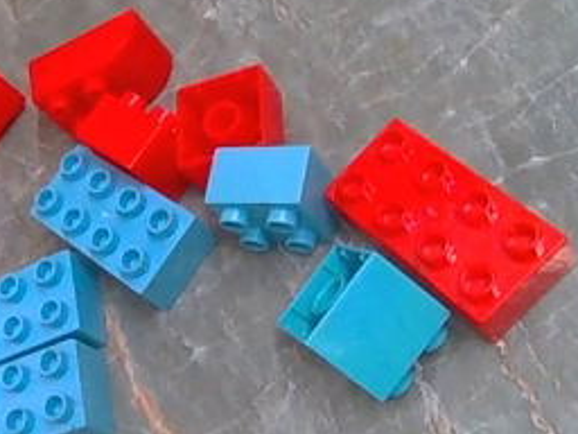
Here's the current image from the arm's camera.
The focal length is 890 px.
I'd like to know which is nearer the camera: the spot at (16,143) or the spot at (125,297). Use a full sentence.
Looking at the spot at (16,143) and the spot at (125,297), what sits nearer the lens is the spot at (125,297).
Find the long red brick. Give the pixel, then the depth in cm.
(452,227), 26cm
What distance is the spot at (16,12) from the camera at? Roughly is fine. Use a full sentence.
The z-distance from the camera to the spot at (16,12) is 40cm.
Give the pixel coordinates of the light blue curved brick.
I can't find the light blue curved brick in this picture.
